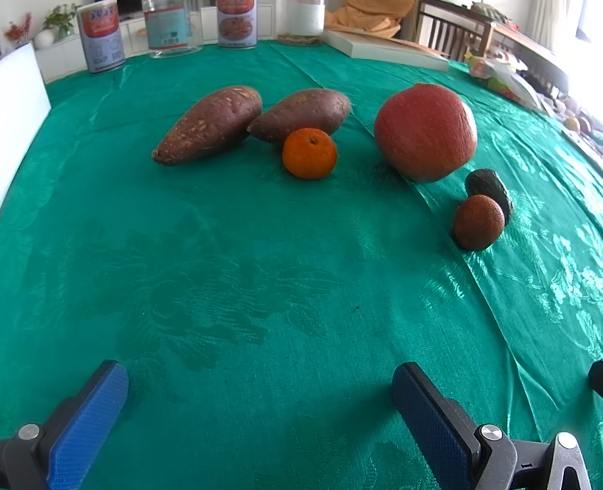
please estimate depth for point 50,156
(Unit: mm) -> 198 mm
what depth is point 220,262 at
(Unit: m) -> 0.142 m
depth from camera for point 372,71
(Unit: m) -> 0.385 m
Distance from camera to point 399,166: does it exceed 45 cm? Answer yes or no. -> No
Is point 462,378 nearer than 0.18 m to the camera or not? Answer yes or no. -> Yes
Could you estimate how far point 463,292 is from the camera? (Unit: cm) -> 14.6 cm
